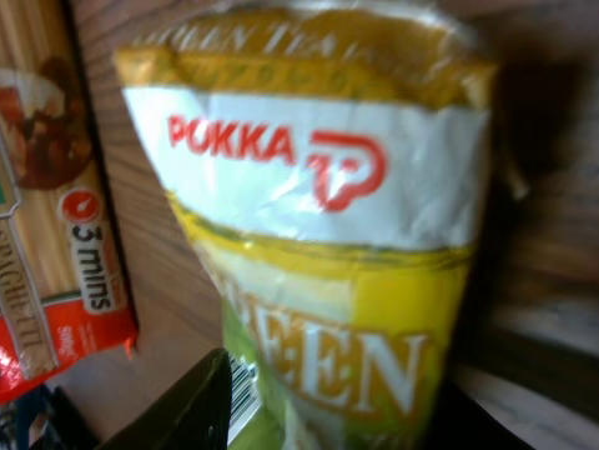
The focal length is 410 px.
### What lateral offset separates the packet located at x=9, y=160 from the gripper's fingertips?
left by 5.3 inches

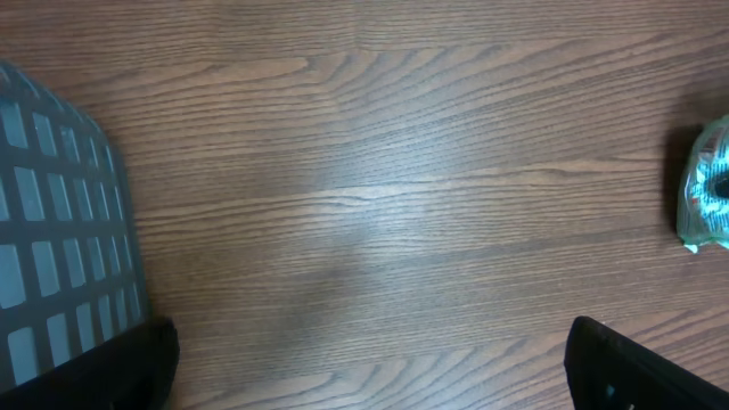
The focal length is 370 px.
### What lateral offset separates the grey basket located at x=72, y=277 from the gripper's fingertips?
left by 6.4 inches

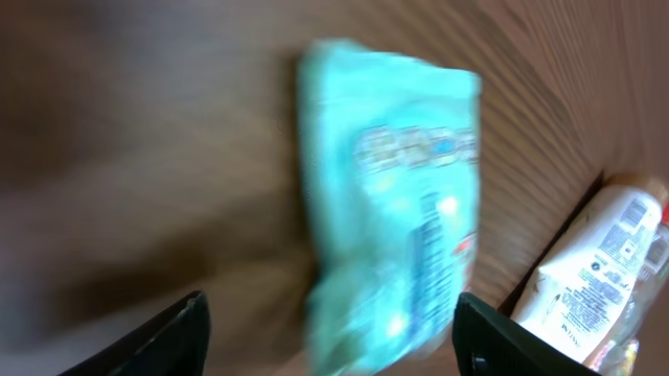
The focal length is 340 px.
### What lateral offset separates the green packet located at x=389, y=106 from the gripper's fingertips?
right by 0.9 inches

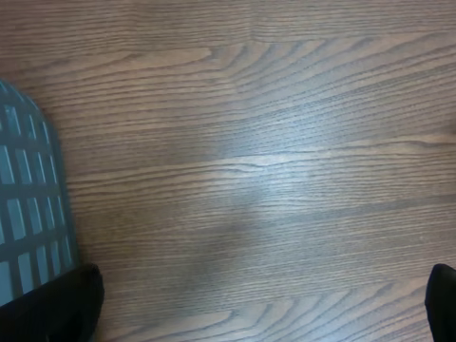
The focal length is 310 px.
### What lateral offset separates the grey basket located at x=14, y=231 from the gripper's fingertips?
left by 6.4 inches

